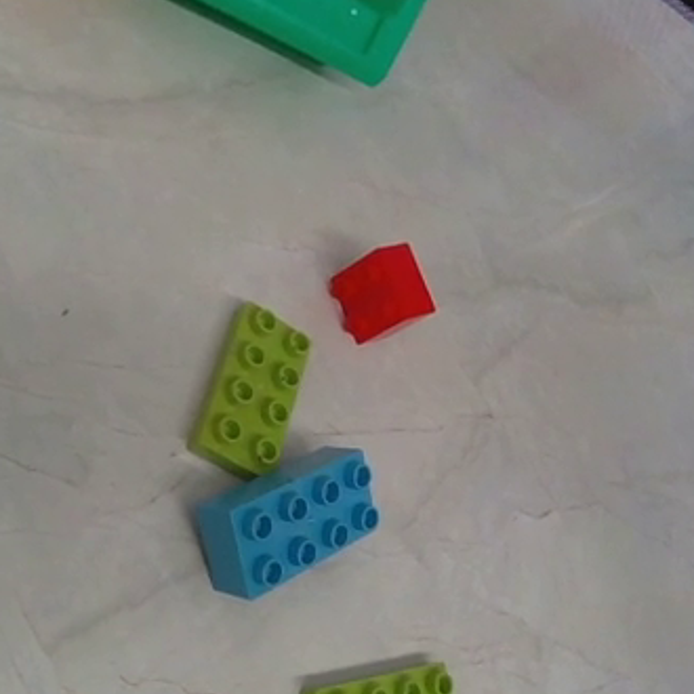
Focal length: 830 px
> With scissors working up from the picture's bottom, which of the red lego at 377,291 or the light blue lego at 303,512 do they reach first?
the light blue lego
> If you crop this photo from the top edge downward, is the red lego at 377,291 the last of the two to be cut away, compared with the light blue lego at 303,512?
no
